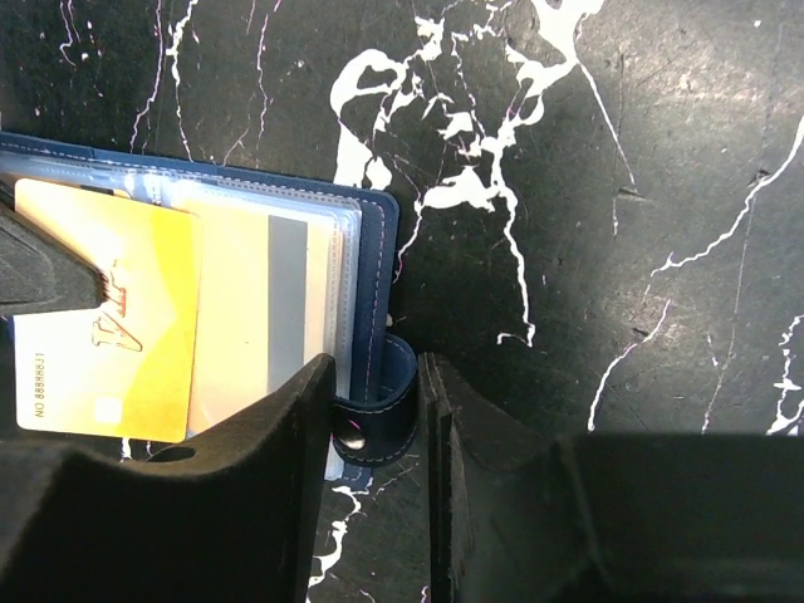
Operator: sideways offset the gold-yellow plastic credit card at column 104, row 371 vs gripper
Robot: Left 9.1 cm.
Operator: What is the projected distance from the fingertips to the gold-yellow plastic credit card at column 104, row 371 along the approach direction?
Robot: About 0.7 cm.
Operator: distance left right from fingers to the card holder at column 378, row 411?
Robot: Right 0.1 cm.
